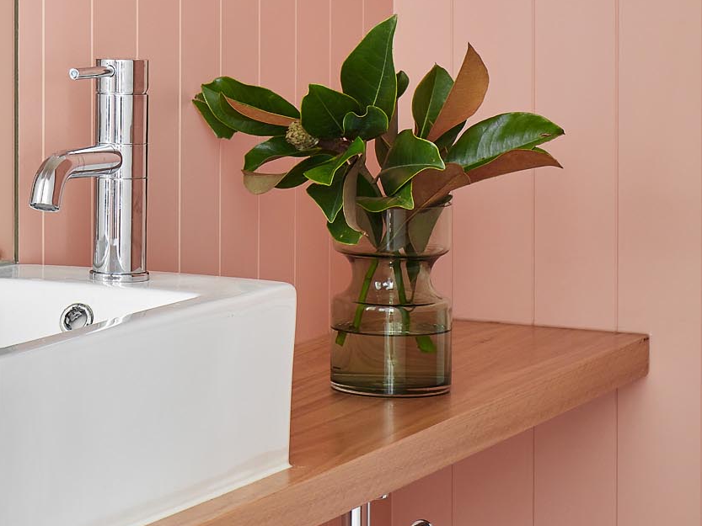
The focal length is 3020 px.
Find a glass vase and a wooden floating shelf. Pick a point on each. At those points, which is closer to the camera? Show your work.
Glass vase: at (395, 311), depth ≈ 277.3 cm
Wooden floating shelf: at (235, 518), depth ≈ 215.4 cm
Compare the depths: 215.4 < 277.3
Closer to the camera: wooden floating shelf
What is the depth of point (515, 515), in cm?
324.7
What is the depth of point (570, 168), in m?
3.243
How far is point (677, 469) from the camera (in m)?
3.151
